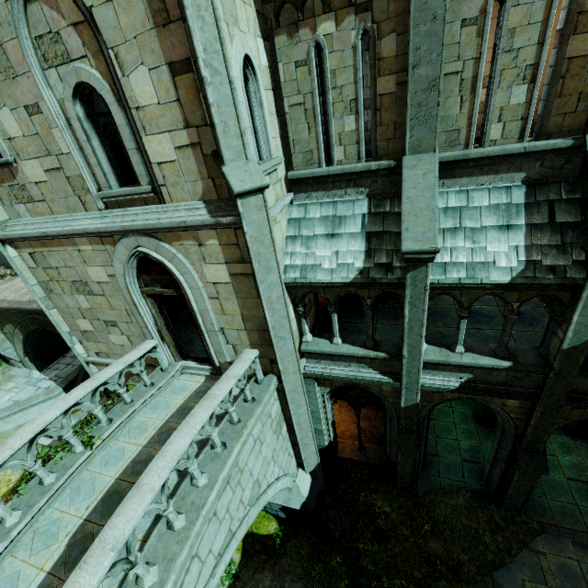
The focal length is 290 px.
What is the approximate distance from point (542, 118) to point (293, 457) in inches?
421

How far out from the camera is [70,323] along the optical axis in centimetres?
945

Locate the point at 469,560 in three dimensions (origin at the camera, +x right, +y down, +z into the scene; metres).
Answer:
(5.26, 7.99, 8.80)

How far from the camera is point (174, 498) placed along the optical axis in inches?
201

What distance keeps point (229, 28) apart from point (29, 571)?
9576 millimetres

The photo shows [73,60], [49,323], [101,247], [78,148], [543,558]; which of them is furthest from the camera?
[49,323]

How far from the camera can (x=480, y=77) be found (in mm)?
5609

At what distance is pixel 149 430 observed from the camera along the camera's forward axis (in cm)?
692

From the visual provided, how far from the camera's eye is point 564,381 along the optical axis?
681cm

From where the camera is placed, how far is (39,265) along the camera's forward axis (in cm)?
830

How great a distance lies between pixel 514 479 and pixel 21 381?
24.4 m

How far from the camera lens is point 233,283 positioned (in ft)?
21.6

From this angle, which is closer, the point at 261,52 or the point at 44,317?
the point at 261,52

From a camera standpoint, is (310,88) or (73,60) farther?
(310,88)

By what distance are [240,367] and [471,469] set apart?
400 inches

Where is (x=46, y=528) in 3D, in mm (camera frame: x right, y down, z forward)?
(-4428, 4198, 5258)

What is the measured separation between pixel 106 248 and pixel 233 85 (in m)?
4.87

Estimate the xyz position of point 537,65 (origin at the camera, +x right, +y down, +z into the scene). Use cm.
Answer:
(442, -414, 533)

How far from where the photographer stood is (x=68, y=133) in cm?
604

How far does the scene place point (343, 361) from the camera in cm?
878

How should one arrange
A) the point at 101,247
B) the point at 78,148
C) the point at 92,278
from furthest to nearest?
the point at 92,278, the point at 101,247, the point at 78,148

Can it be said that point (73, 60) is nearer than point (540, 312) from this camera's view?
Yes

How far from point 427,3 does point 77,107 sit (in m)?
6.73
